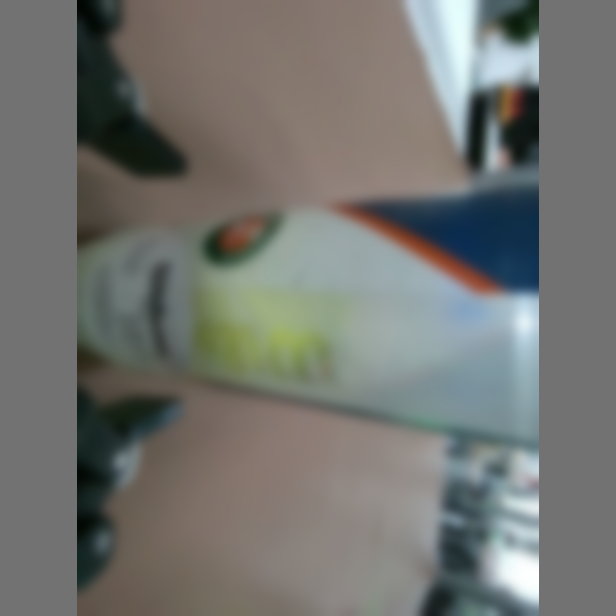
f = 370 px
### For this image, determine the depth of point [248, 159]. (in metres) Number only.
0.296

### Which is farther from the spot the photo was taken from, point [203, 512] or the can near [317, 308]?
point [203, 512]

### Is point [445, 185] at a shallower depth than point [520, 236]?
no

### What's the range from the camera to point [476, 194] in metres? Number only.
0.092

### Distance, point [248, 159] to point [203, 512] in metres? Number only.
0.273

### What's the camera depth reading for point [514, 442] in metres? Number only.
0.090

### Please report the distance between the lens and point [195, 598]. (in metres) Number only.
0.271

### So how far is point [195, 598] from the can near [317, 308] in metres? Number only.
0.284

